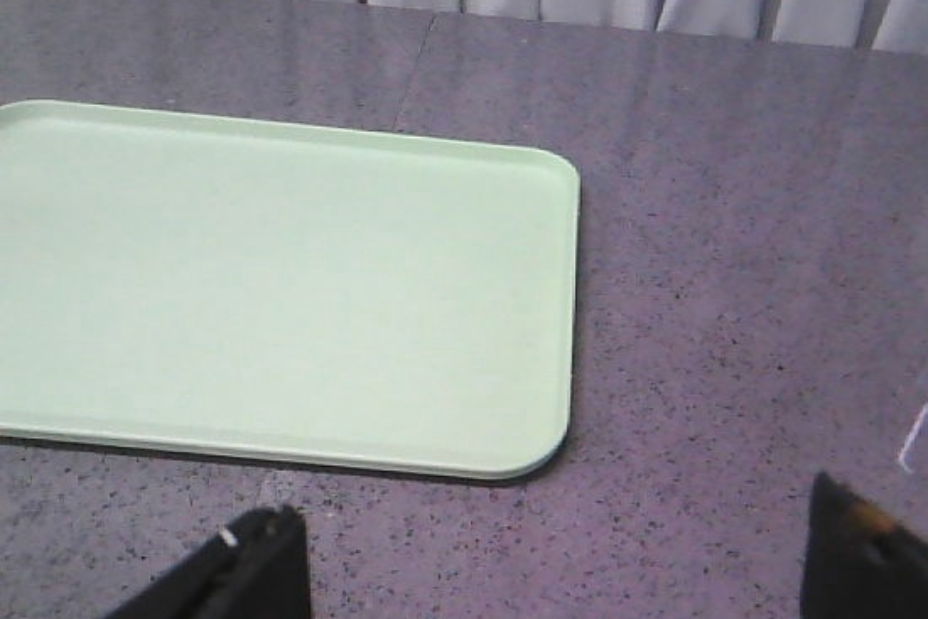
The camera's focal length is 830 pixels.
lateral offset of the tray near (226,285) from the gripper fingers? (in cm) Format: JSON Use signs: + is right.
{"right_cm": -16.5}
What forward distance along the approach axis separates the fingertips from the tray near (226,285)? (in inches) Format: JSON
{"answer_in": 12.4}
